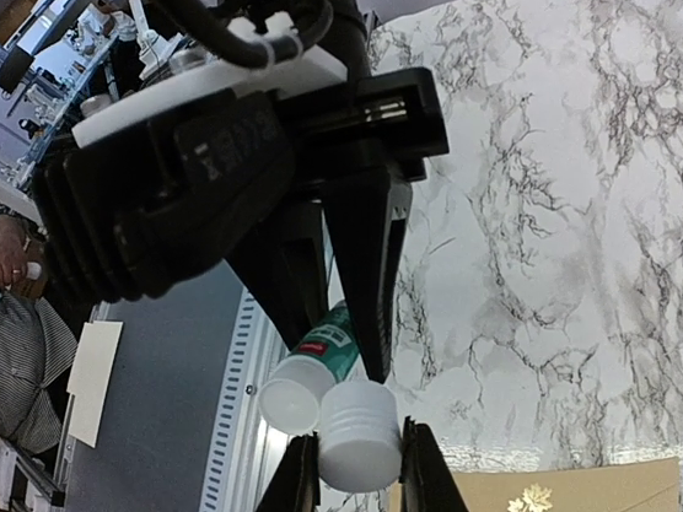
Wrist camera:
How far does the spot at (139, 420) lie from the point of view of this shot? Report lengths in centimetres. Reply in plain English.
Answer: In this image, the depth of the spot at (139, 420) is roughly 52.0 centimetres.
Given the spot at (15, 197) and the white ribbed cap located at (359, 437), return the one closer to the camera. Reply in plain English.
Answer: When the spot at (15, 197) and the white ribbed cap located at (359, 437) are compared by distance to the camera, the closer is the white ribbed cap located at (359, 437).
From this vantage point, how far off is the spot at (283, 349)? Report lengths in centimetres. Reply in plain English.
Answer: From where the picture was taken, the spot at (283, 349) is about 43.6 centimetres away.
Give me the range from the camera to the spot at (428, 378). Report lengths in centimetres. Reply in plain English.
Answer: From the lens, the spot at (428, 378) is about 33.6 centimetres away.
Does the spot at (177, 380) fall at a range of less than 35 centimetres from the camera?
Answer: No.
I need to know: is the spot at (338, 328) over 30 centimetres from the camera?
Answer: No.
